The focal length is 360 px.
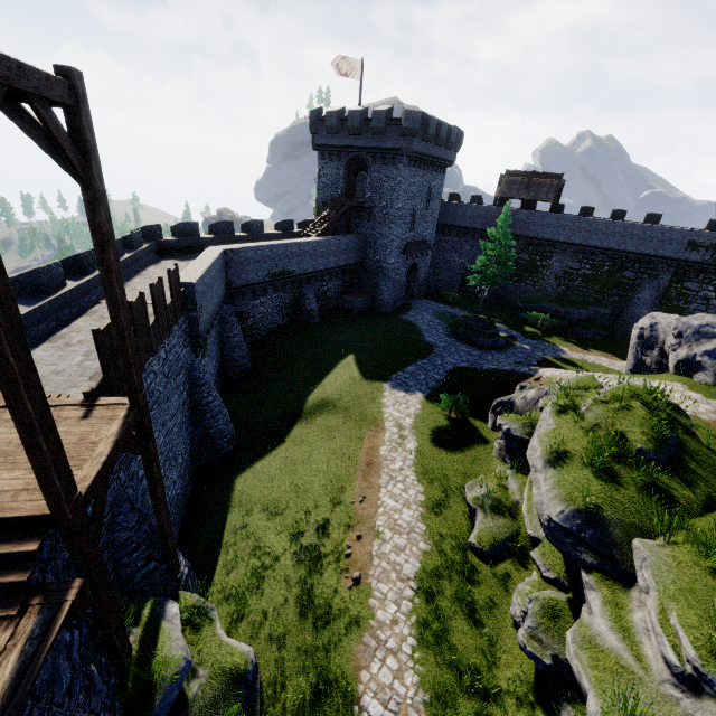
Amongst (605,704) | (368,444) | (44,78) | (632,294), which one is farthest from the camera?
(632,294)

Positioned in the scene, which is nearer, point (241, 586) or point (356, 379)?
point (241, 586)

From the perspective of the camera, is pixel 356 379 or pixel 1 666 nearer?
pixel 1 666

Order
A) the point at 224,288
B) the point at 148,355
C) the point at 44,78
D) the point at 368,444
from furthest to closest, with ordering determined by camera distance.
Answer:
the point at 224,288, the point at 368,444, the point at 148,355, the point at 44,78

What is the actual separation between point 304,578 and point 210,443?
8.75 meters

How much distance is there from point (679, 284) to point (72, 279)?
46540 millimetres

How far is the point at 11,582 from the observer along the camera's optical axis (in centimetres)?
486

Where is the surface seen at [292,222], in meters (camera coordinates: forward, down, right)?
(32.47, -12.33, -5.94)

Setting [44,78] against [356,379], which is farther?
[356,379]

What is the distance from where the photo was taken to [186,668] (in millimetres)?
7711

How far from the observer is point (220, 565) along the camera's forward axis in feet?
42.8

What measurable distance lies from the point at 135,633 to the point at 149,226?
2187 centimetres

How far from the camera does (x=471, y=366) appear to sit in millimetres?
24922

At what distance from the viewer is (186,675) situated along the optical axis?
7.69 metres

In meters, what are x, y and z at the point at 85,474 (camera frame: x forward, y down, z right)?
(6.07, 1.98, -4.62)

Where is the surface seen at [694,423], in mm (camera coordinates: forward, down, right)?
(13719, 2508, 12883)

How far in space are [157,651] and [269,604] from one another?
4.19 metres

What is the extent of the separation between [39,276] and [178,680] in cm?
1275

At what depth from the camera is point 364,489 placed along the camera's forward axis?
15.2m

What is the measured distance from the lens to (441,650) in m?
9.64

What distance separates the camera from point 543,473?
1068 cm

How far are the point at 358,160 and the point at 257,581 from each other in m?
34.8

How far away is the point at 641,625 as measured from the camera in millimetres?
7184
